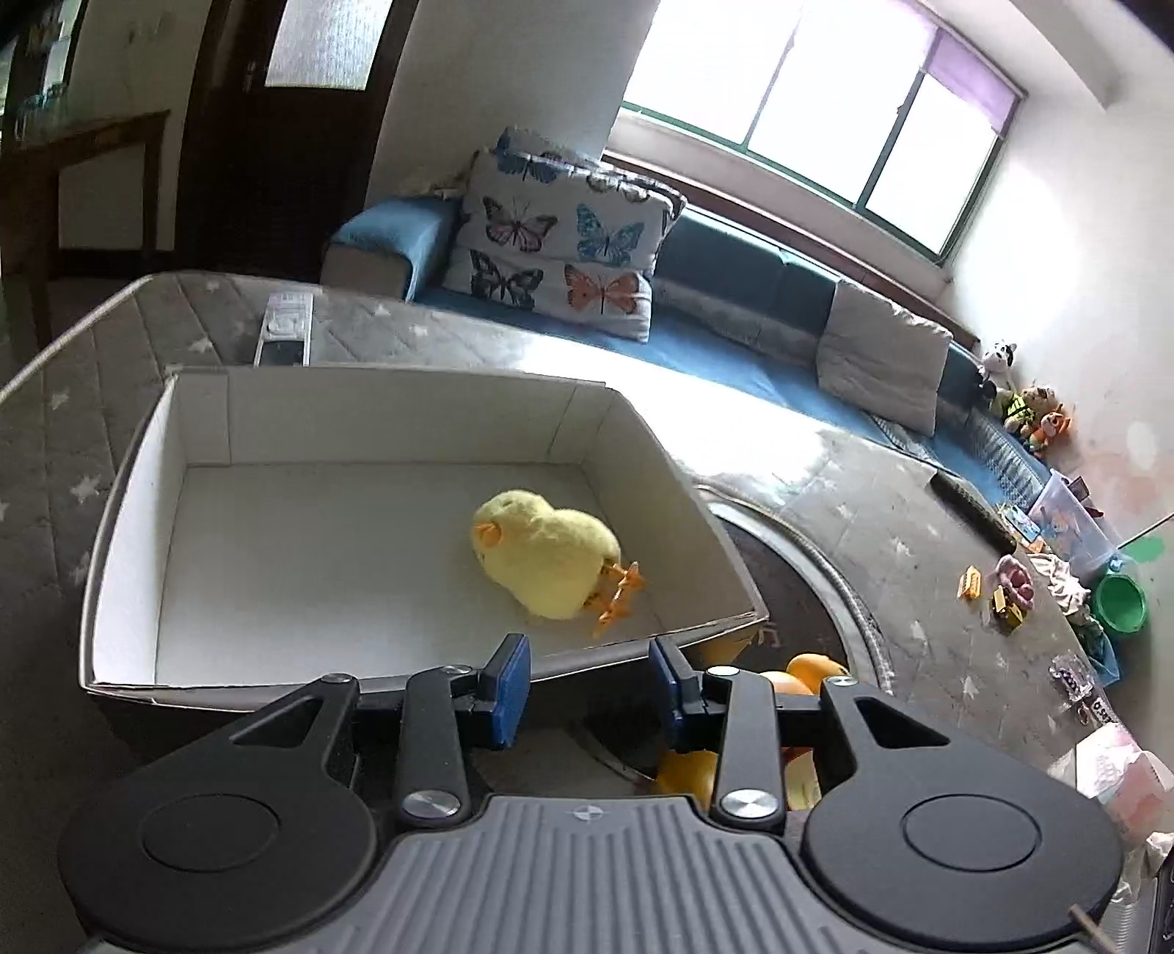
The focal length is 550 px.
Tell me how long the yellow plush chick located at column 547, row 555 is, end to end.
roughly 8.3 centimetres

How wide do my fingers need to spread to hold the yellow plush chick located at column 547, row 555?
roughly 5.4 centimetres

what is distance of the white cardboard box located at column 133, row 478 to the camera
roughly 16.9 centimetres

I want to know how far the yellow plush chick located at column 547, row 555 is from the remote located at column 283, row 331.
roughly 31.8 centimetres

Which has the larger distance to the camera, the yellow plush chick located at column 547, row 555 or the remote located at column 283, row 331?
the remote

